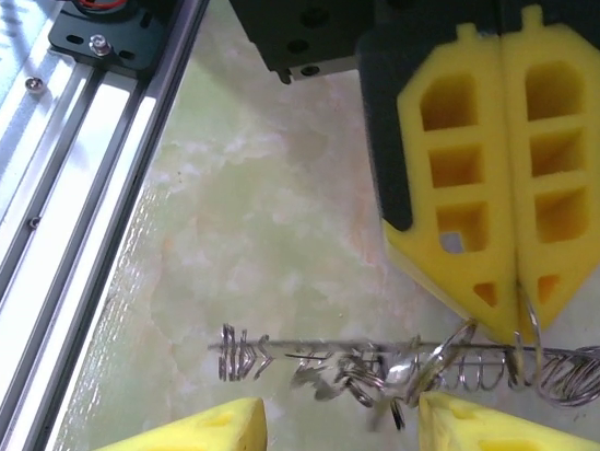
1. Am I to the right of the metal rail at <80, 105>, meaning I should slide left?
yes
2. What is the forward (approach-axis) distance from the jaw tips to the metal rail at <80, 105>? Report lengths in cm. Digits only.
23.3
